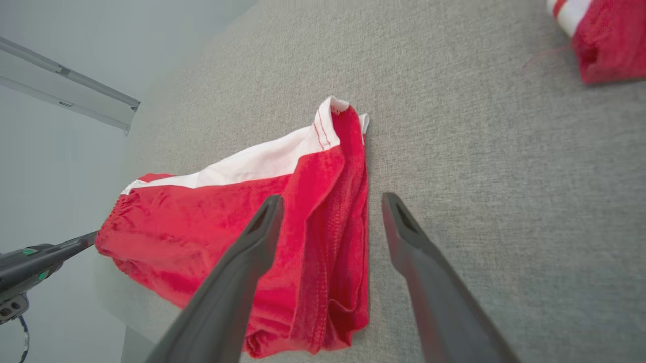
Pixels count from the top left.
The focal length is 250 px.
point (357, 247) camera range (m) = 0.150
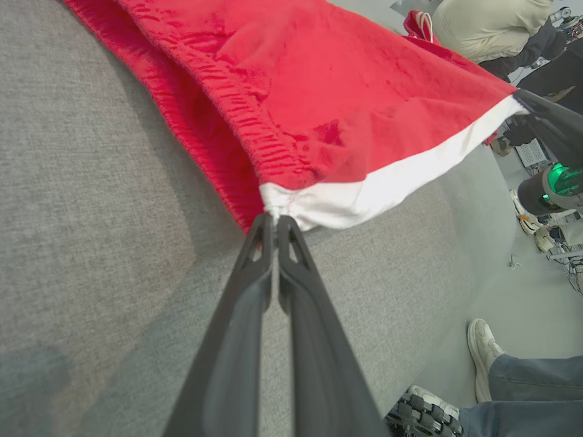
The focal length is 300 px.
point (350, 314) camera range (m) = 0.187
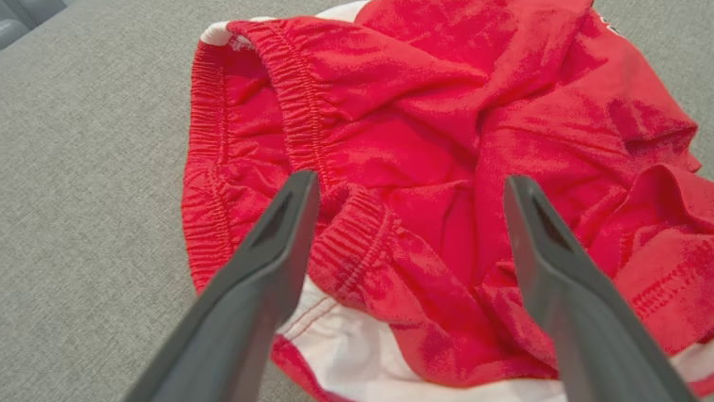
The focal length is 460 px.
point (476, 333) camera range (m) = 0.148
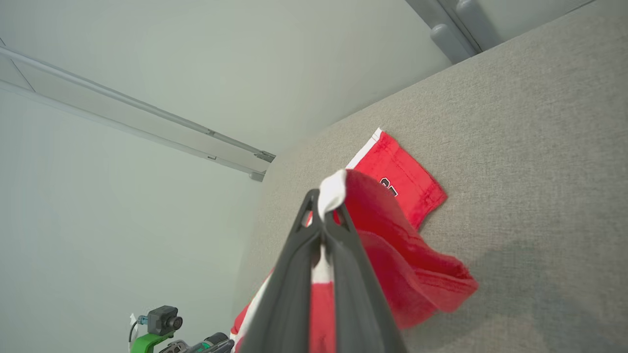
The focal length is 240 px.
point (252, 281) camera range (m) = 0.514
